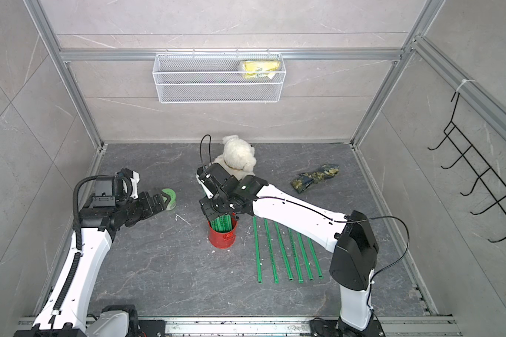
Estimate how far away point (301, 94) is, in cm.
107.8
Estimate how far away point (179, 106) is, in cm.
111.6
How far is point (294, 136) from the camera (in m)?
1.265
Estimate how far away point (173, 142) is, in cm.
124.9
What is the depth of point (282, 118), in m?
1.175
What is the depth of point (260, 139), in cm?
126.8
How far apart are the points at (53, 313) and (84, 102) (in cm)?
89.0
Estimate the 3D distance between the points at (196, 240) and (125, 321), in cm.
35.0
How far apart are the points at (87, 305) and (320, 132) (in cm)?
111.8
